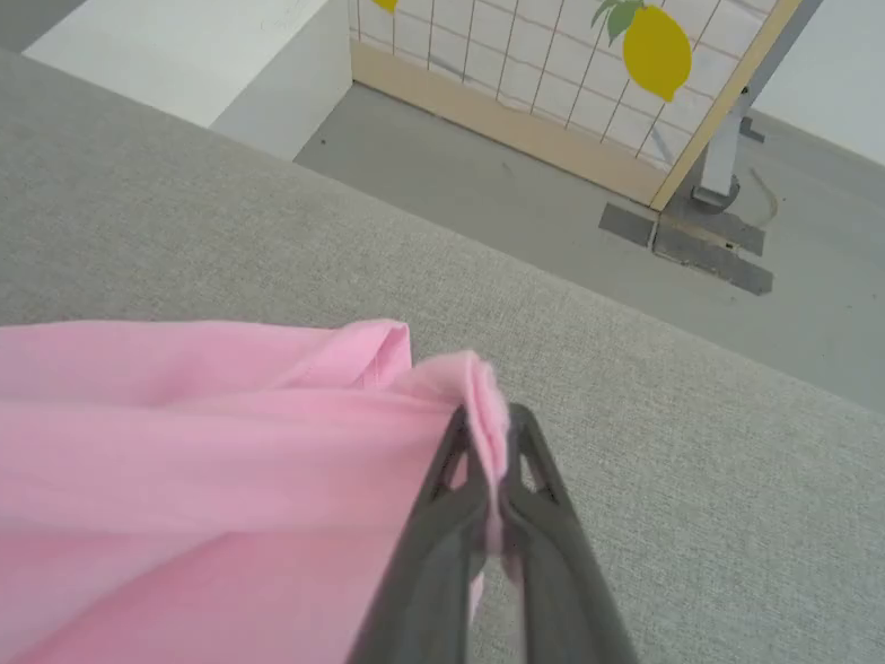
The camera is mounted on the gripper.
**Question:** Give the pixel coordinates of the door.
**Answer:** No door visible

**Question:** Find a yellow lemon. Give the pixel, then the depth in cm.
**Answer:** <658, 47>, 60 cm

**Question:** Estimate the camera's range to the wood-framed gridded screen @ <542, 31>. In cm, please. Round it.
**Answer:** 63 cm

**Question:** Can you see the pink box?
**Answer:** No

